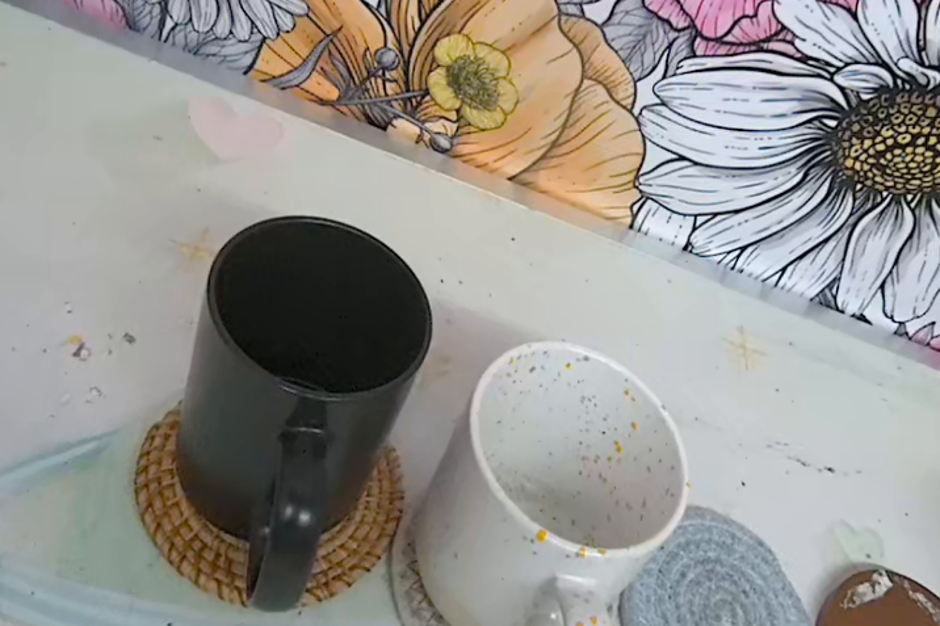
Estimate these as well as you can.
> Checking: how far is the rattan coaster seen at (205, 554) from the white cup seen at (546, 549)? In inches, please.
Estimated: 5.6 in.
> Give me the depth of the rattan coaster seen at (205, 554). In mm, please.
Close to 343 mm.
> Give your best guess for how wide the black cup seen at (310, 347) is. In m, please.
Looks like 0.070 m.
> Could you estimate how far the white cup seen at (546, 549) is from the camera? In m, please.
I'd estimate 0.301 m.
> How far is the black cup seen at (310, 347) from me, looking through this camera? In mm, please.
Looks like 377 mm.
